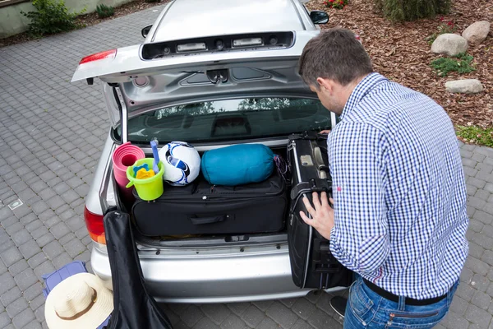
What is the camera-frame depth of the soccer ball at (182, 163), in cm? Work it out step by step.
Edge pixels: (179, 141), (179, 186)
Physical size across the line of sight ≈ 28.3 cm
Apparent size = 186 - 141 = 45 px
Focal length ≈ 340 px
Depth = focal length · physical size / apparent size = 340 · 28.3 / 45 = 213.8 cm
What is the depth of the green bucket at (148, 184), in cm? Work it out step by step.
Edge pixels: (145, 158), (145, 200)
Physical size across the line of sight ≈ 25.1 cm
Apparent size = 200 - 158 = 42 px
Depth = focal length · physical size / apparent size = 340 · 25.1 / 42 = 203.2 cm
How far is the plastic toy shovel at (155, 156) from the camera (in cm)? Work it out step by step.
Edge pixels: (153, 139), (157, 173)
Physical size across the line of sight ≈ 20.8 cm
Apparent size = √((157 - 153)² + (173 - 139)²) = 34 px
Depth = focal length · physical size / apparent size = 340 · 20.8 / 34 = 208.0 cm
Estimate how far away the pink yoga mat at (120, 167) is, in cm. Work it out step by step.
Edge pixels: (140, 147), (124, 195)
Physical size across the line of sight ≈ 33.5 cm
Apparent size = √((140 - 124)² + (195 - 147)²) = 51 px
Depth = focal length · physical size / apparent size = 340 · 33.5 / 51 = 223.3 cm
